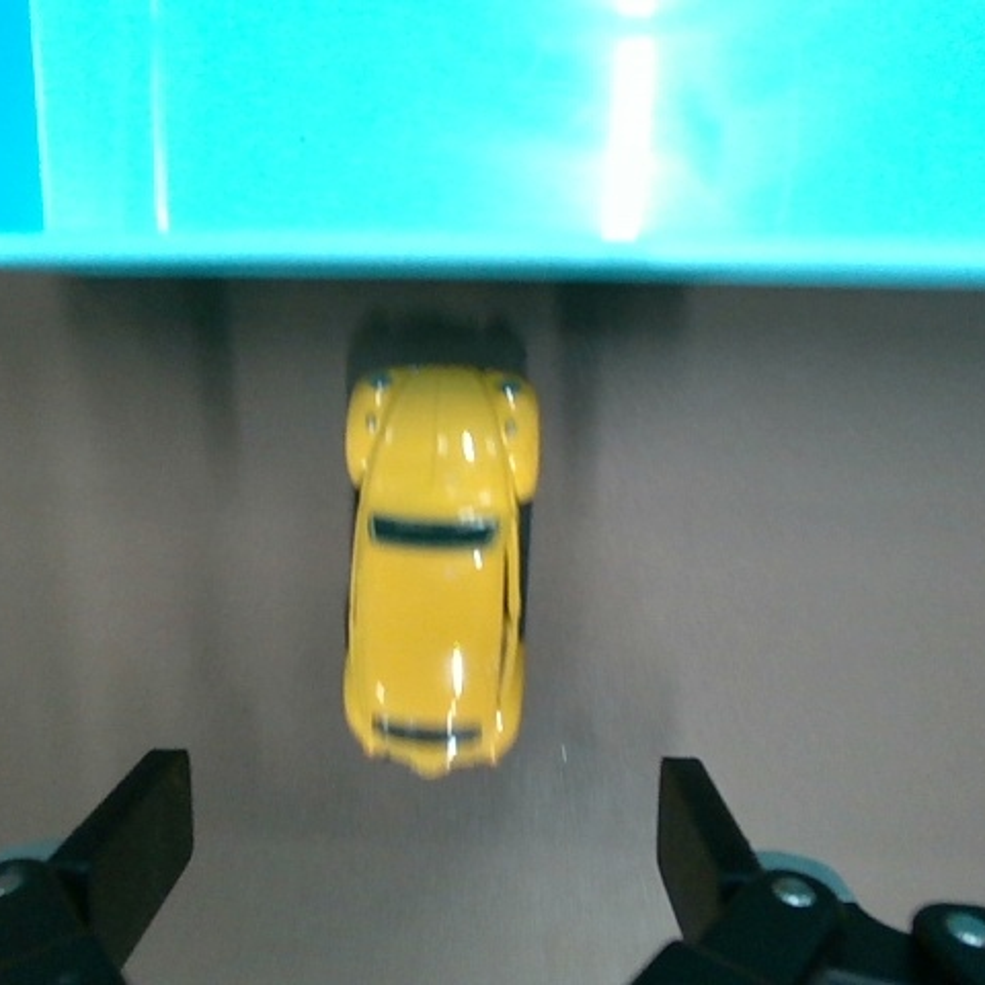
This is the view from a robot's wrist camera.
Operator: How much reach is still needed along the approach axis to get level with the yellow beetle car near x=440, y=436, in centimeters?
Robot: 2.8
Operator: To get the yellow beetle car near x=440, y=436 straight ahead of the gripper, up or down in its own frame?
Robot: up
